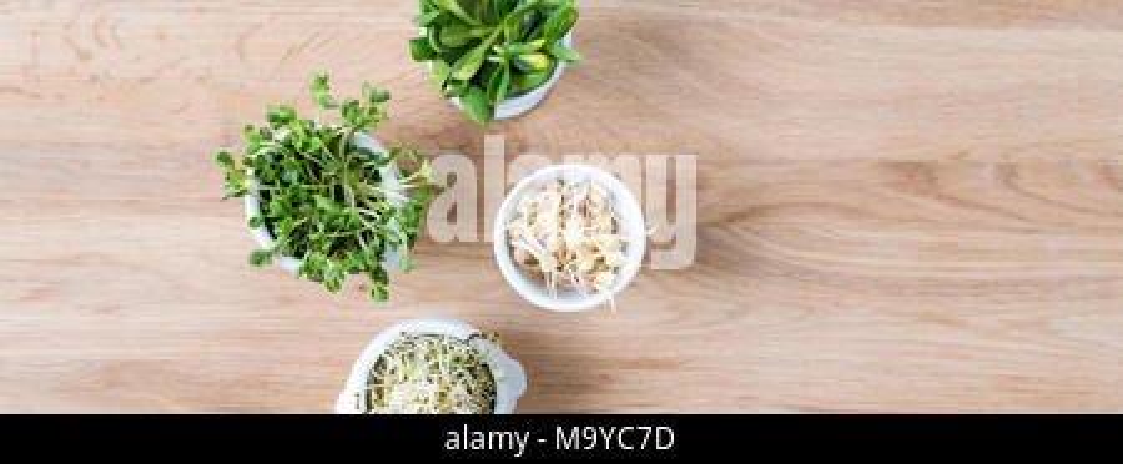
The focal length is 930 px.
Input: If you measured straight from the white ceramic bowl near (x=435, y=325) to the sprouts in white bowl near (x=432, y=372) with a ruler, what would you get?
Output: Around 0.029 meters.
Input: distance camera the sprouts in white bowl near (x=432, y=372)
Output: Around 0.502 meters.
Input: Distance from the point at (x=917, y=298) to the point at (x=944, y=195)?
Output: Around 0.063 meters.
Input: How much distance separates the camera from the white ceramic bowl near (x=435, y=325)?
Output: Around 0.518 meters.
Input: Let me know the depth of the point at (x=794, y=213).
Output: Around 0.550 meters.
Input: From this vantage point, how far off is the point at (x=944, y=195)?
Output: Around 0.554 meters.
Input: What's the z-distance of the point at (x=8, y=355) from the camera?
Output: Around 0.543 meters.
